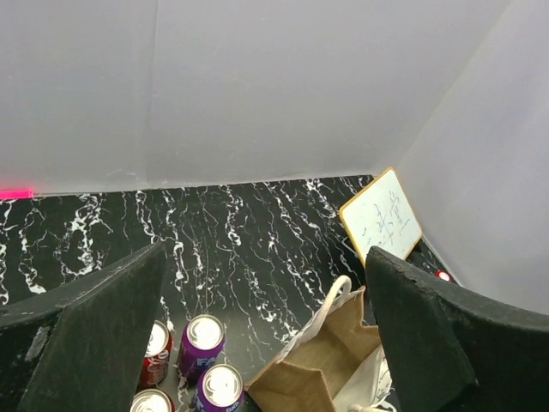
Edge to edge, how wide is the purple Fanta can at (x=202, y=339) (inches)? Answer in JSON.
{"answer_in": 2.2}

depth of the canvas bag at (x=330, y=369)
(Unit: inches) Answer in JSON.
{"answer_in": 24.3}

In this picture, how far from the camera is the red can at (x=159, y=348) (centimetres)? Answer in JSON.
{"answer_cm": 46.0}

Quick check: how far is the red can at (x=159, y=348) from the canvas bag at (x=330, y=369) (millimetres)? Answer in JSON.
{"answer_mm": 325}

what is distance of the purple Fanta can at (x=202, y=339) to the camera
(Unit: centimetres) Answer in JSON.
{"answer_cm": 48.3}

